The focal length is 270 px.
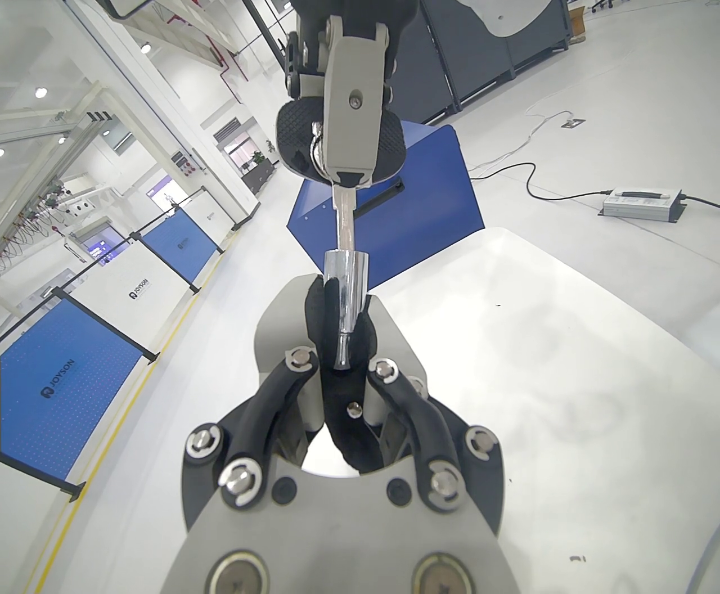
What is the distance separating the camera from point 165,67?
5.398 metres

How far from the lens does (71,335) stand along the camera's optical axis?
93.70 inches

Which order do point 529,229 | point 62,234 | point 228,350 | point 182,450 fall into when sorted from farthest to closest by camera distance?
point 62,234, point 228,350, point 182,450, point 529,229

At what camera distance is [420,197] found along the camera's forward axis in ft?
1.933

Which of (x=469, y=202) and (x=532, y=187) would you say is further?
(x=532, y=187)

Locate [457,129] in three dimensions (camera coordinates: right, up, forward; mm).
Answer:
(1320, 2029, 3078)

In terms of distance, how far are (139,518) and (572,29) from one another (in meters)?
6.416

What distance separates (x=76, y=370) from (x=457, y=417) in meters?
3.378

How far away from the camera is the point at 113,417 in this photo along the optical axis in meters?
2.440

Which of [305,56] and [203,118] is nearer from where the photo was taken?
[305,56]

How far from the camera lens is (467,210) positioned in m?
0.614

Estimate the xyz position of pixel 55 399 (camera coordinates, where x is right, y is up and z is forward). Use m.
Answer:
(-2.410, -0.811, 2.058)

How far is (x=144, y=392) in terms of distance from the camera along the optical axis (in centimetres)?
251.6

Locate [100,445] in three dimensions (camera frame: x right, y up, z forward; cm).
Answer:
(-217.7, -127.6, 223.7)

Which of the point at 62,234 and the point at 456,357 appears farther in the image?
the point at 62,234

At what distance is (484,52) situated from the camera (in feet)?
10.240

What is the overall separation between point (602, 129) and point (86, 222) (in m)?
7.147

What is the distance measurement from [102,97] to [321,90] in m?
6.129

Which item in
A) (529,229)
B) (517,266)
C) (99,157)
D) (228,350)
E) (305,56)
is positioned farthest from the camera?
(99,157)

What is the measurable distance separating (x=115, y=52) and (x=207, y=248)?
10.183ft

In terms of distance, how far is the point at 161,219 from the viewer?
429.6cm

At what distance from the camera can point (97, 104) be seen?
4.016m

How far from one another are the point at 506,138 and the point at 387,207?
2406 millimetres
